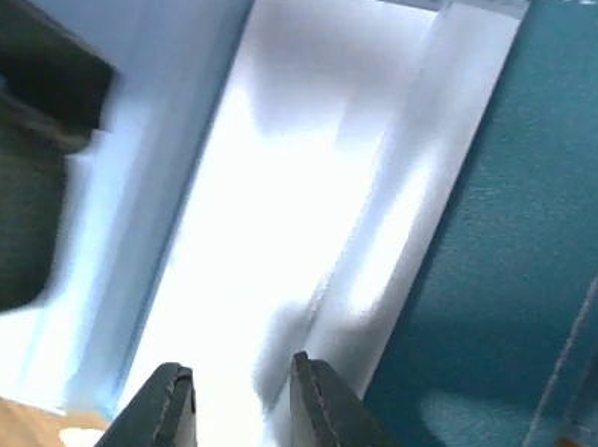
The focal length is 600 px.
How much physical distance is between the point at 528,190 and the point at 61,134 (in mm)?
69

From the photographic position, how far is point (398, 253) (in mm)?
99

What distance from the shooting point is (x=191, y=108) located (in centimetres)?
11.0

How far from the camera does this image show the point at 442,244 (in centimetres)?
9.8

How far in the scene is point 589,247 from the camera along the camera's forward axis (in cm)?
9.0

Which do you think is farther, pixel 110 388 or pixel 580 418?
pixel 110 388

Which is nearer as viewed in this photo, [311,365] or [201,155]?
[311,365]

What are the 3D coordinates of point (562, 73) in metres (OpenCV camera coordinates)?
(0.039, -0.023, 0.092)

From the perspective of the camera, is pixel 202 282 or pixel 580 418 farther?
pixel 202 282

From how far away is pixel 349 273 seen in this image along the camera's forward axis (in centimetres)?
10.2

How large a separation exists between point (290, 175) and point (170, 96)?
0.086ft

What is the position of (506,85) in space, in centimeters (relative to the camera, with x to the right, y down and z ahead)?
(3.2, -2.2, 9.5)

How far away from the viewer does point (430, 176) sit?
0.097 m

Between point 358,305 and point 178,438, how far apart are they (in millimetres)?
37

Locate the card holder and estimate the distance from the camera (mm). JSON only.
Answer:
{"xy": [557, 175], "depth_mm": 92}

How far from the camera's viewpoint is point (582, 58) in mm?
91

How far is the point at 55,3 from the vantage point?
0.098 metres

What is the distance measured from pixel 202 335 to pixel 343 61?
0.058m
